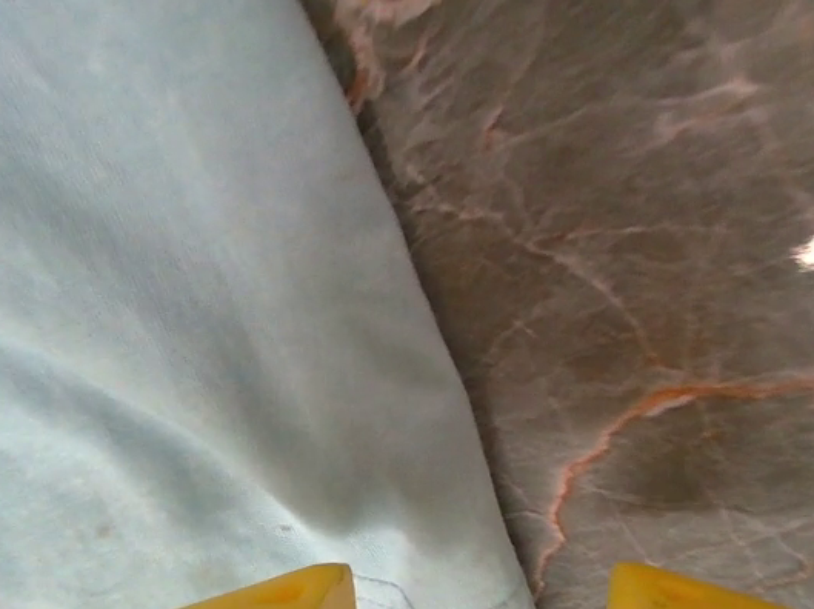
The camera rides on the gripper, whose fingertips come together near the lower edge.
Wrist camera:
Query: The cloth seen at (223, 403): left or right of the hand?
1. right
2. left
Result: 2. left
